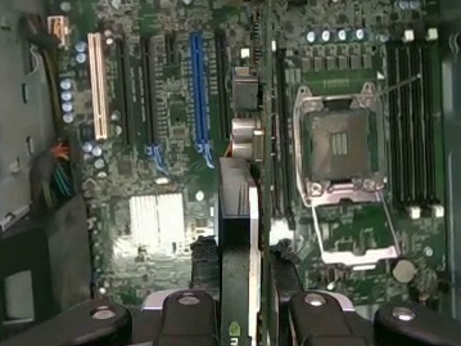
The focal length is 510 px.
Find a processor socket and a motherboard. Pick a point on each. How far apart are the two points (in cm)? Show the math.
Processor socket: at (342, 143), depth ≈ 42.8 cm
Motherboard: at (168, 214), depth ≈ 42.4 cm
Difference across the image ≈ 15.7 cm
Depth difference = 42.8 − 42.4 = 0.4 cm
Distance = √(difference across the image² + depth difference²) = √(15.7² + 0.4²) = 15.7 cm
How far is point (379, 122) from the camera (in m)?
0.429
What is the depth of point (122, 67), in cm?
41.7
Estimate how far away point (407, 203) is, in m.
0.429
